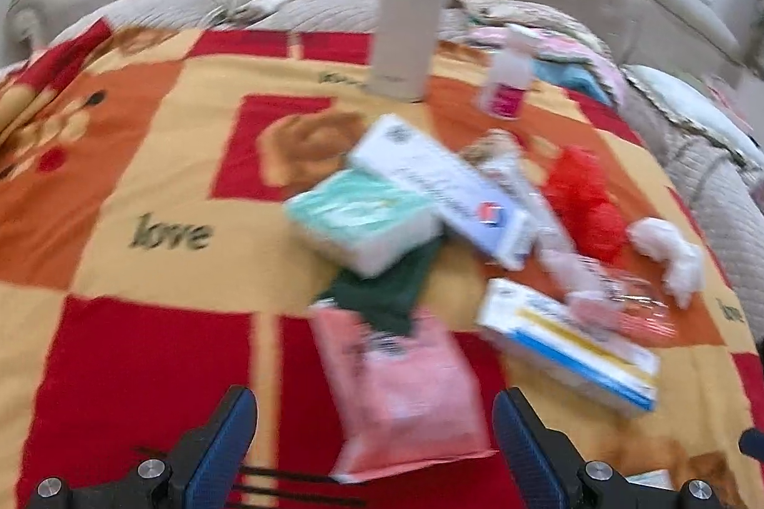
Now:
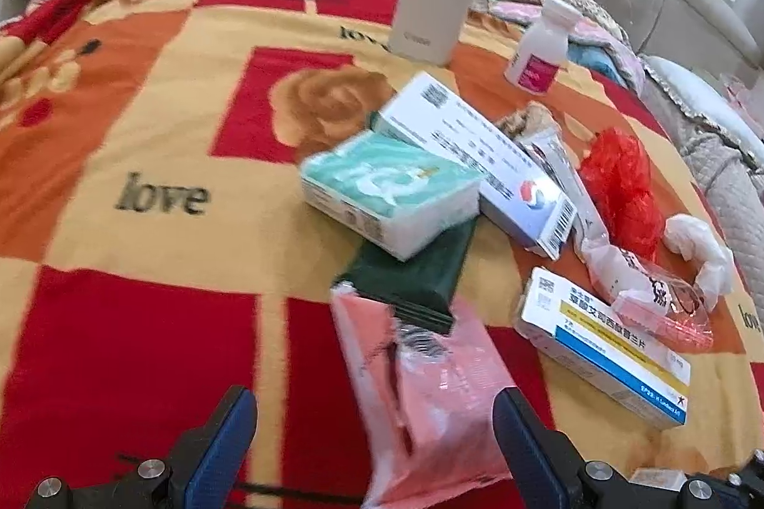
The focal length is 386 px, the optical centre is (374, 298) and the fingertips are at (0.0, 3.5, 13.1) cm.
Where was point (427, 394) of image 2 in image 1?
[393, 388]
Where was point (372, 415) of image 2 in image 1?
[347, 408]
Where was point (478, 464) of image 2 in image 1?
[437, 445]
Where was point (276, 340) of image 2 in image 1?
[268, 351]
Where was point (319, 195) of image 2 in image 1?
[302, 228]
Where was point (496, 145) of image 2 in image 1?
[455, 173]
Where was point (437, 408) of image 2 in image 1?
[401, 399]
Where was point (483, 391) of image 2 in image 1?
[442, 384]
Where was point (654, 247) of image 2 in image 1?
[618, 250]
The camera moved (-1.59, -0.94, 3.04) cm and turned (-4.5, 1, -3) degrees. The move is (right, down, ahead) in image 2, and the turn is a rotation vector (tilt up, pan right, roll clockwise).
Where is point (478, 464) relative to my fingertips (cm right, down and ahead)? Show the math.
In image 1: (437, 445)
Lens distortion: too large to triangulate
Estimated depth ≈ 12.7 cm
Right of the camera ≈ 3.8 cm
Down from the camera ≈ 6.0 cm
From the fingertips = (right, down, depth) - fingertips = (3.8, 6.0, 12.7) - (0.0, 3.5, 13.1) = (3.8, 2.5, -0.4) cm
Is that point where the fingertips would close? no
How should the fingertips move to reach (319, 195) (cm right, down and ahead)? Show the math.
In image 1: (302, 228)
Lens distortion: small
Without the rotation = (302, 228) rotated by (4.5, -1, 3) degrees = (298, 192)
Disparity in x = 298 - 319 = -21 px
Pixels from centre = 298 - 374 = -76 px
Depth = (focal length × move right - pixels from centre × move ahead) / disparity = (386 × (-1.59) - (-76) × 3.04) / (-21) = (-613.74 - (-231.04)) / (-21) = -382.7 / (-21) = 18.2 cm
Right of the camera = (x - centre x) × depth / focal length = (319 - 374) × 18.2 / 386 = -2.6 cm
Down from the camera = (y - centre y) × depth / focal length = (195 - 298) × 18.2 / 386 = -4.9 cm
From the fingertips = (right, down, depth) - fingertips = (-2.6, -4.9, 18.2) - (0.0, 3.5, 13.1) = (-2.6, -8.4, 5.1) cm
Is that point where the fingertips would close? no
